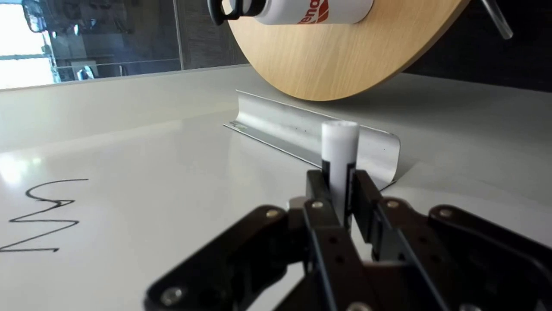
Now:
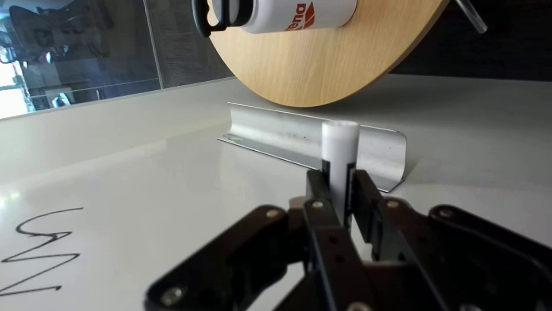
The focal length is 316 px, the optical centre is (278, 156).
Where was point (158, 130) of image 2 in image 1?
[169, 111]
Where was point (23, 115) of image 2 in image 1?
[48, 85]
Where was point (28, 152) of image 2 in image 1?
[47, 121]
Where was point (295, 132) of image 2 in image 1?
[296, 126]
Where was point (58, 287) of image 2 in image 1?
[55, 250]
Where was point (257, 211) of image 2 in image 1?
on the gripper
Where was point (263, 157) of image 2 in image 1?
[263, 147]
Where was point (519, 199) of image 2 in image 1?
[504, 213]
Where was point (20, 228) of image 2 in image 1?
[29, 192]
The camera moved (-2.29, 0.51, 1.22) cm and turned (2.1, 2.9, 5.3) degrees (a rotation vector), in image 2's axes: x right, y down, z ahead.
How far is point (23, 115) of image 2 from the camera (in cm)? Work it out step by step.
Same point in image 1: (48, 85)
Lens distortion: small
Corrected for the turn = (48, 85) rotated by (-2.1, -2.9, -5.3) degrees = (19, 117)
Disparity in x = 19 - 23 = -4 px, too small to triangulate
Estimated depth ≈ 87.1 cm
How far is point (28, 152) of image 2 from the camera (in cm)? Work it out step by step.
Same point in image 1: (47, 121)
Lens distortion: small
Corrected for the turn = (47, 121) rotated by (-2.1, -2.9, -5.3) degrees = (20, 155)
Disparity in x = 20 - 28 = -8 px, too small to triangulate
Estimated depth ≈ 54.1 cm
